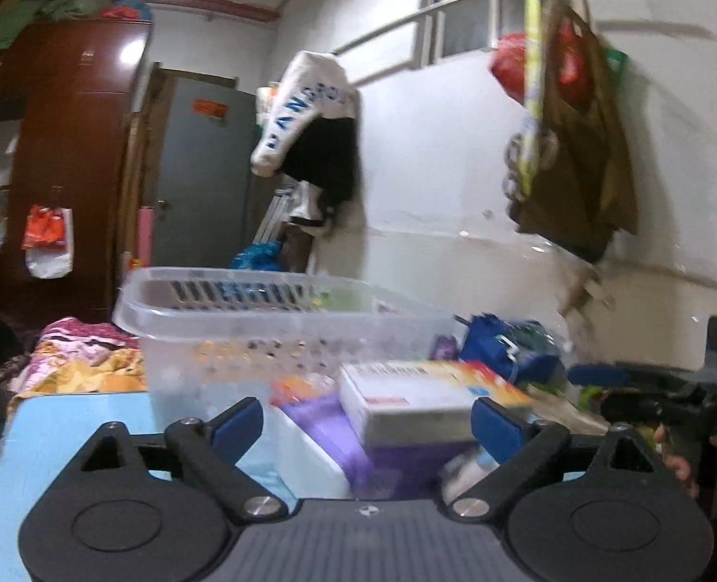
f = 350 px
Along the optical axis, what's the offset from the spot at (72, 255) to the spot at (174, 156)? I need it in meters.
Depth difference is 0.55m.
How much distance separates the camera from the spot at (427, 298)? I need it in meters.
Estimated at 1.18m.
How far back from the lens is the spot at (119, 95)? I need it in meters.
The camera is 1.64m from the spot at (119, 95).
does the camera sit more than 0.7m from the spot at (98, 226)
Yes
